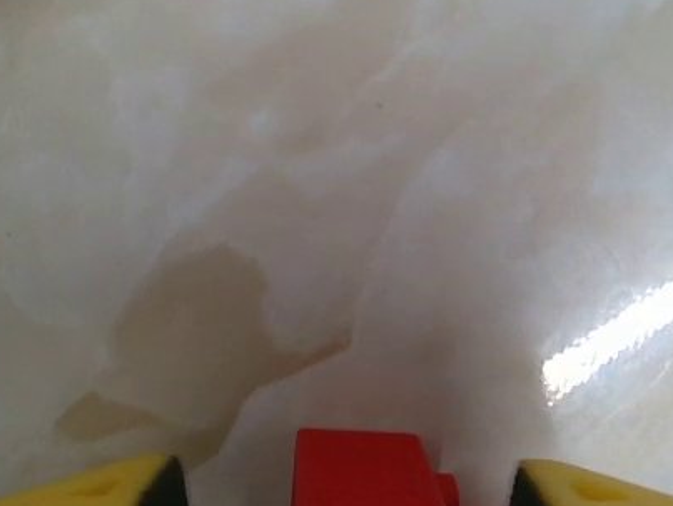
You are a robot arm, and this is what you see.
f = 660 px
For the log: distance between the spot at pixel (583,64) and the pale worktop at (486,94)? Roughly is fine. -> 15 mm
For the log: distance between the spot at pixel (399,419) and the spot at pixel (181,182)? Roughly is fine. -> 49 mm
For the log: distance between the spot at pixel (396,196) and the spot at pixel (276,186)? Roughly is fine. -> 18 mm
For the log: distance between the spot at pixel (19,296) and the spot at pixel (291,174)? Roughly is fine. -> 44 mm
Quick one: depth of the pale worktop at (486,94)? Roughly is fine. -> 94 mm
does the spot at pixel (396,196) sit further than 60 mm away from the lens -> yes
Estimate the distance between the camera and the spot at pixel (19,296). Roughly is fine. -> 96 mm
what depth is the spot at pixel (291,174) at
Roughly is fine. -> 95 mm
